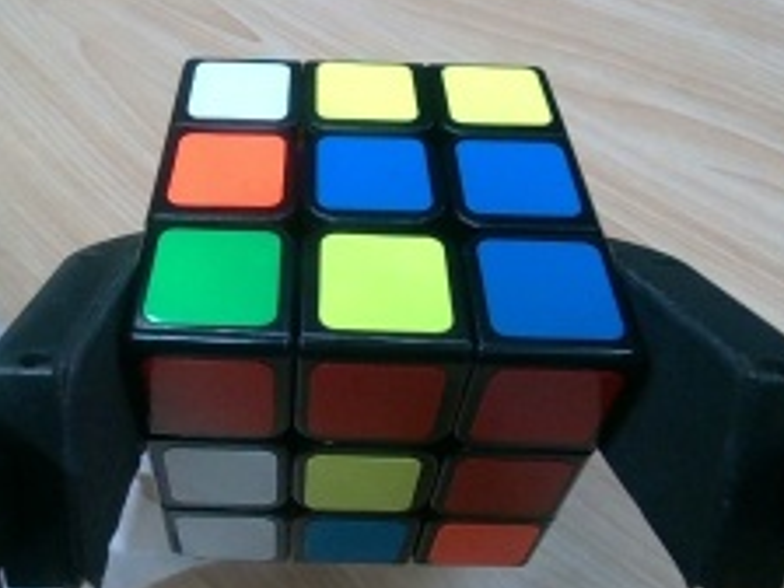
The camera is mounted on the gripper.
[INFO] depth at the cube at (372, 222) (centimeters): 8.7
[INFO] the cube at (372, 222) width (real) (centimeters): 5.3
